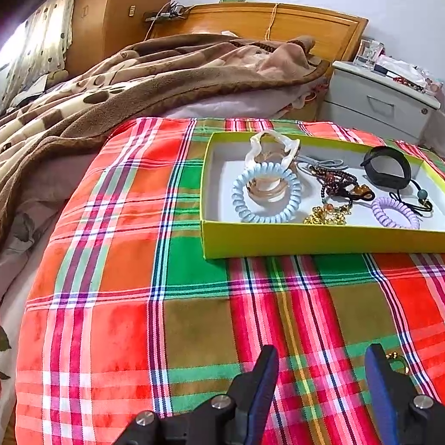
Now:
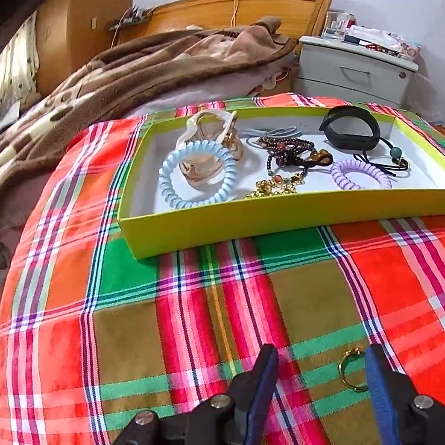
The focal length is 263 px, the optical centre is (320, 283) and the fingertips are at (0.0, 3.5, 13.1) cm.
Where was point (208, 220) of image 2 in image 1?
[276, 235]
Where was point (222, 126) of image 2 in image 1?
[282, 149]
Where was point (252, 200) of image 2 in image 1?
[314, 226]
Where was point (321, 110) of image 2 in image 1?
[362, 147]
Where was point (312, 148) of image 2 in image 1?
[355, 183]
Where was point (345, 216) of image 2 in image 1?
[383, 248]
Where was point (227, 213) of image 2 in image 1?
[293, 232]
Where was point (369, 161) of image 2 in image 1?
[401, 200]
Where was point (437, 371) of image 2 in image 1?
out of view
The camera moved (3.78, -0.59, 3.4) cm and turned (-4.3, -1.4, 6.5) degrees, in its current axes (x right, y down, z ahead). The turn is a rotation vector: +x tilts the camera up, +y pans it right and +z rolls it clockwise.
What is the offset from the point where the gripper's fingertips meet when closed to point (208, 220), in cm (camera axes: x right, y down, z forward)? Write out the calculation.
In image 1: (276, 235)
Lens distortion: too large to triangulate
Estimated depth: about 13.1 cm
Right of the camera: about -6.1 cm
Down from the camera: about -3.4 cm
Offset = (right, down, depth) - fingertips = (-6.1, -3.4, 13.1) - (0.0, 3.5, 13.1) = (-6.1, -6.9, 0.0) cm
Would closing now pinch that exact spot? no
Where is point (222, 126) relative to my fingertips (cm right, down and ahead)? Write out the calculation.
In image 1: (282, 149)
Lens distortion: too large to triangulate
Estimated depth: about 19.3 cm
Right of the camera: about -8.8 cm
Down from the camera: about -14.1 cm
Offset = (right, down, depth) - fingertips = (-8.8, -14.1, 19.3) - (0.0, 3.5, 13.1) = (-8.8, -17.6, 6.2) cm
Would closing now pinch that exact spot? no
